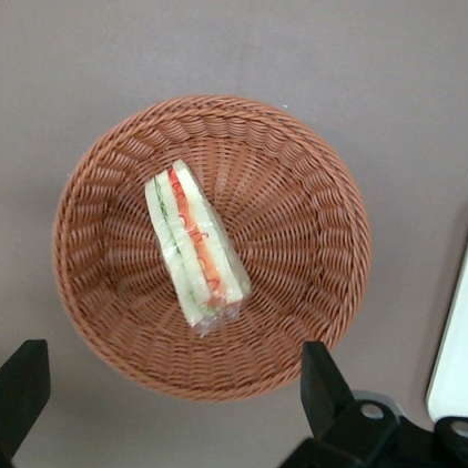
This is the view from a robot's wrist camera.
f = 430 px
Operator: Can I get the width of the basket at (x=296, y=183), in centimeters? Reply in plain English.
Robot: The true width of the basket at (x=296, y=183) is 28.9 cm.
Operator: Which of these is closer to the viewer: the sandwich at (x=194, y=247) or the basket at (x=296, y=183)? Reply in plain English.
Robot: Of the sandwich at (x=194, y=247) and the basket at (x=296, y=183), nearest the camera position is the sandwich.
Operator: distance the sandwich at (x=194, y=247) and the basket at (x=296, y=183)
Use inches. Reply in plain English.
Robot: The estimated distance from the basket at (x=296, y=183) to the sandwich at (x=194, y=247) is 5.4 in.
